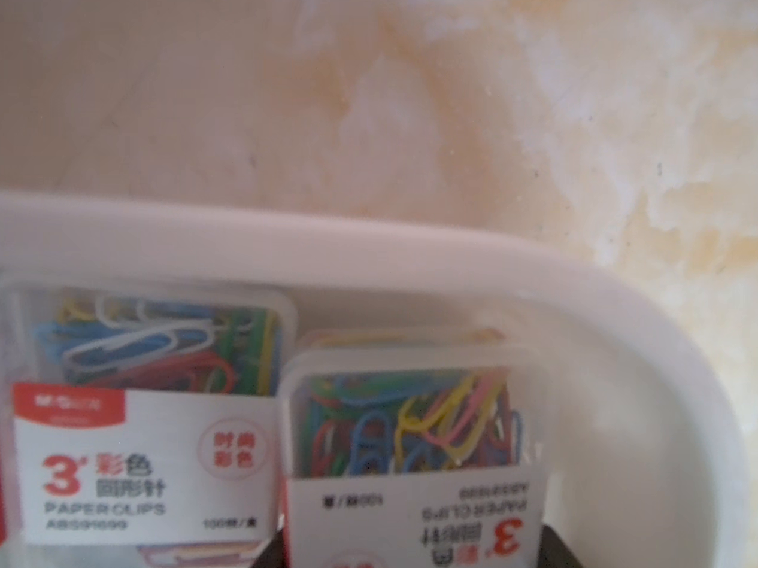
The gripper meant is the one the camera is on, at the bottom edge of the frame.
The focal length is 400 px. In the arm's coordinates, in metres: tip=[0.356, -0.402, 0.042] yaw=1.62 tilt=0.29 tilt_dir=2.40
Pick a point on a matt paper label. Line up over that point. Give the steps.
Matt paper label: at (411, 525)
Going straight down, the gripper lands at: (413, 547)
Gap right in the image: about -0.003 m
Gap up in the image: about 0.020 m
Image right, in the arm's axes = (cos(yaw), sin(yaw)) = (cos(1.62), sin(1.62)) = (-0.049, 0.999)
Image up, in the arm's axes = (-sin(yaw), cos(yaw)) = (-0.999, -0.049)
Move = gap right * image right + gap up * image up = -0.003 * (-0.049, 0.999) + 0.020 * (-0.999, -0.049) = (-0.020, -0.004) m
New position = tip + move = (0.356, -0.402) + (-0.020, -0.004) = (0.336, -0.406) m
Distance to move = sqrt((-0.020)^2 + (-0.004)^2) = 0.02040 m
Lined up already (within 0.02 m)? 0.02040 >= 0.02, so no
